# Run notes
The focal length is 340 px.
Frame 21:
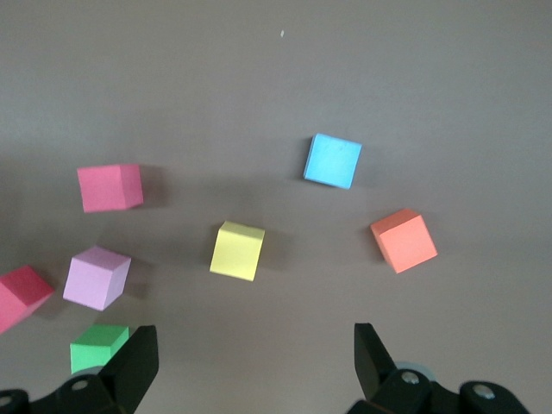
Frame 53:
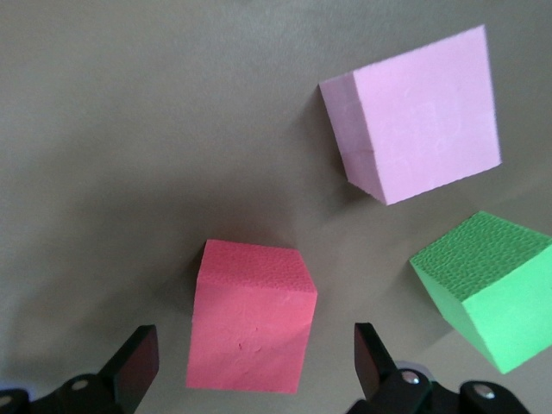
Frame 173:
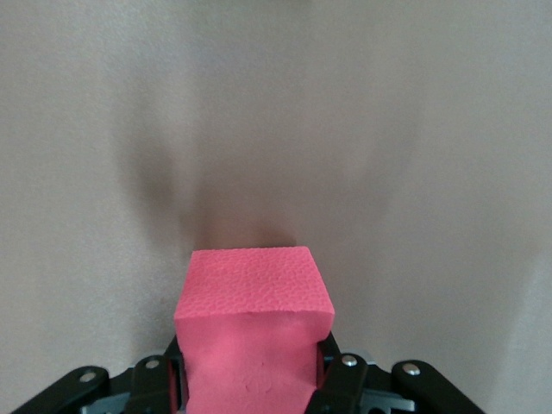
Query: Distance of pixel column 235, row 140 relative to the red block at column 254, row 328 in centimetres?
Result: 8.6 centimetres
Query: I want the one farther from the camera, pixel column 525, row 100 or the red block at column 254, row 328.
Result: pixel column 525, row 100
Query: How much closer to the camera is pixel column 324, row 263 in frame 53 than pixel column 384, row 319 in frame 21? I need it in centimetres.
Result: 30.7 centimetres
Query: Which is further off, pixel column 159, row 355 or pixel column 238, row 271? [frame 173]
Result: pixel column 238, row 271
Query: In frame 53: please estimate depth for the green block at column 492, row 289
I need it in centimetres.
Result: 17.6 centimetres
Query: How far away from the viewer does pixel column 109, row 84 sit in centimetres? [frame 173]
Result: 14.1 centimetres
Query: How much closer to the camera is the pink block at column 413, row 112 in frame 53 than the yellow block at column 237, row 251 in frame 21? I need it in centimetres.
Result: 31.1 centimetres
